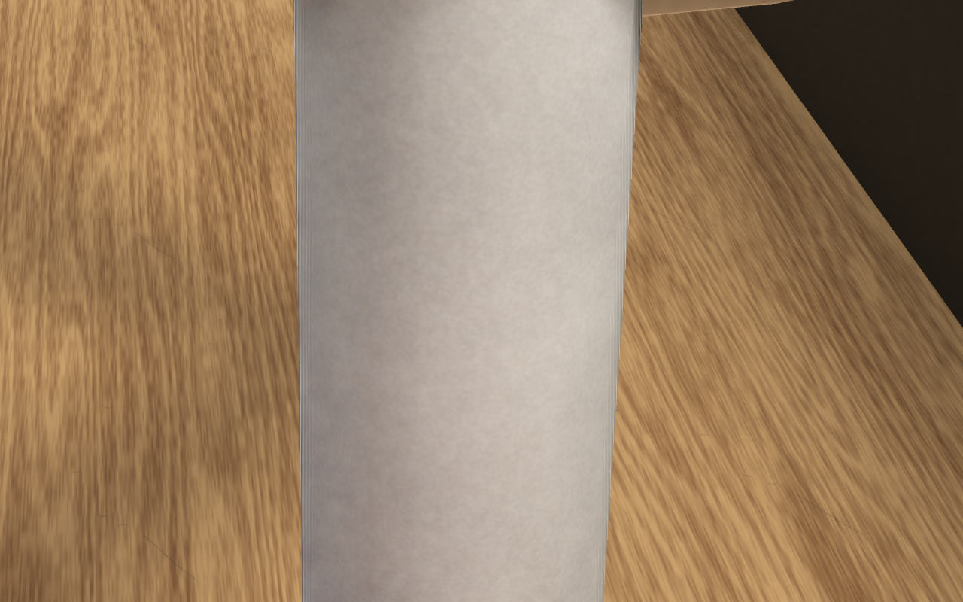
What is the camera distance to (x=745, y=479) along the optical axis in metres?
0.83

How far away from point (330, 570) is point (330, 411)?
0.03 metres

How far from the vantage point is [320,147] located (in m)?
0.30

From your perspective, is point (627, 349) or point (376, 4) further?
point (627, 349)

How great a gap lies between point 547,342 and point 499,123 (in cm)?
3.7

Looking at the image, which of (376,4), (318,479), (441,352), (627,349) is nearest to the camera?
(376,4)

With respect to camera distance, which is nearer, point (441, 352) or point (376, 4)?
point (376, 4)

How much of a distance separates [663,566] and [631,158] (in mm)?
477

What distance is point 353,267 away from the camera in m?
0.31

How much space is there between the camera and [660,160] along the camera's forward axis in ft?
3.56

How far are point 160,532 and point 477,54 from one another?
0.53m

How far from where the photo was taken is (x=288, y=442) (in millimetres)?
844

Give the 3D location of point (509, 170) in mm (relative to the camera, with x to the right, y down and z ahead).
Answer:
(4, -18, 295)

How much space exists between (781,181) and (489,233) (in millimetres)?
786

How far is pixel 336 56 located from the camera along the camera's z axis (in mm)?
295

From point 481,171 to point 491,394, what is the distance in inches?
1.40

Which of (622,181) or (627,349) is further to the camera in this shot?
(627,349)

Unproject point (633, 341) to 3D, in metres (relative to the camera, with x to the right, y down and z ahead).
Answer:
(0.065, 0.017, 0.923)

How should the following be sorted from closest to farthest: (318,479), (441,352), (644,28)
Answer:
(441,352) → (318,479) → (644,28)

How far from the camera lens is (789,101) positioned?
1158 mm

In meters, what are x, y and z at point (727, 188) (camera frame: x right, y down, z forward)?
(0.121, -0.056, 1.060)

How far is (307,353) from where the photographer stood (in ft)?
1.07

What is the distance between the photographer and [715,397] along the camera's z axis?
0.88m
